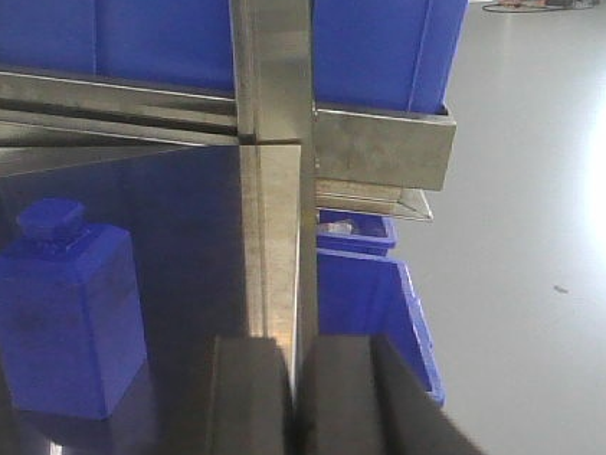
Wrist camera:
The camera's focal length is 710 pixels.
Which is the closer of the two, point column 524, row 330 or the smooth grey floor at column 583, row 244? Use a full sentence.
From the camera's viewpoint, the closer of point column 524, row 330 and the smooth grey floor at column 583, row 244 is point column 524, row 330.
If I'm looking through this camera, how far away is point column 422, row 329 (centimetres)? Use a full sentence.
The range from the camera to point column 422, row 329 is 105.8 centimetres.
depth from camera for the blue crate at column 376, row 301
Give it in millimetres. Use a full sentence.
The range from the camera to the blue crate at column 376, row 301 is 1164 millimetres.
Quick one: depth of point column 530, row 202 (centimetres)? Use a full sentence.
From the lens, point column 530, row 202 is about 218.6 centimetres away.
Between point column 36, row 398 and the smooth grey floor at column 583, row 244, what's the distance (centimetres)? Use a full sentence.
The 3D distance between point column 36, row 398 and the smooth grey floor at column 583, row 244 comes to 186.0 centimetres.
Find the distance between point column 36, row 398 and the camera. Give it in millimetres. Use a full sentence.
The range from the camera to point column 36, row 398 is 298 millimetres.
